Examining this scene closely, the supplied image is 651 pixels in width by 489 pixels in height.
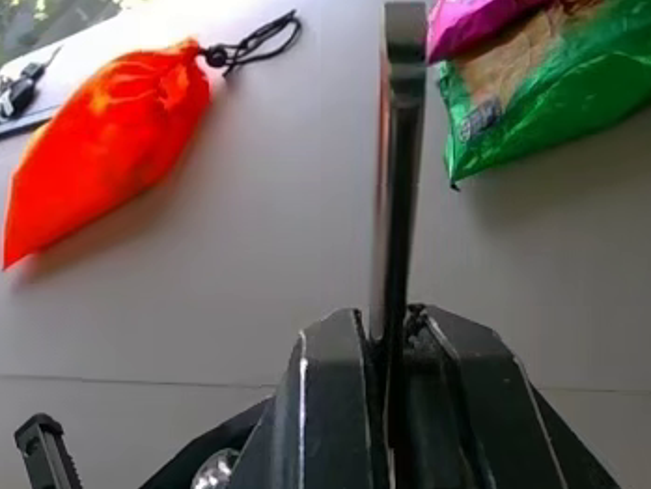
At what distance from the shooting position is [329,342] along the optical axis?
78 mm

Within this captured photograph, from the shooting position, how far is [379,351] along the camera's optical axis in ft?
0.253

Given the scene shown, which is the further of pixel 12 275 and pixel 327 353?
pixel 12 275

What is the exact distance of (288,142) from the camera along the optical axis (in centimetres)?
44.7

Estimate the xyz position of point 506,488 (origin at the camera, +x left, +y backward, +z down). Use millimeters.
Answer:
(-15, -61, 20)

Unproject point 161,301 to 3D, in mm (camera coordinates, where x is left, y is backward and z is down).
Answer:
(94, -427, 35)

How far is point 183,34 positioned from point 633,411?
474mm

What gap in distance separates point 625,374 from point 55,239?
0.410m

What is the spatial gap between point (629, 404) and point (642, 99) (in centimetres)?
13.4

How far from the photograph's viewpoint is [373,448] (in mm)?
64

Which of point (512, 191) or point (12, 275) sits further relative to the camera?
point (12, 275)

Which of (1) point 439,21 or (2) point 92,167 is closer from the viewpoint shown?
(1) point 439,21

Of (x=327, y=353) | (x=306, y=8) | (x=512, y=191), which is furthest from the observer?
(x=306, y=8)

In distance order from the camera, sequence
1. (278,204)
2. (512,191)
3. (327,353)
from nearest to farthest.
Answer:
(327,353)
(512,191)
(278,204)

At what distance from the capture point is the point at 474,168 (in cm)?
33.7

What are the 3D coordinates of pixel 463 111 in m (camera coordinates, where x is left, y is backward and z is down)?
(-0.064, -0.348, -0.060)

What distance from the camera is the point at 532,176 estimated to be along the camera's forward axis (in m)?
0.333

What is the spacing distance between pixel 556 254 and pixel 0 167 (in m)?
0.562

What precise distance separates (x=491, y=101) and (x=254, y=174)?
162 mm

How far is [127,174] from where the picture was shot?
48.6cm

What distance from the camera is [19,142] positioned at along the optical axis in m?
0.702

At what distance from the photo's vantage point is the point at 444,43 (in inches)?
14.40

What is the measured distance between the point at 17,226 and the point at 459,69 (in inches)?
13.32
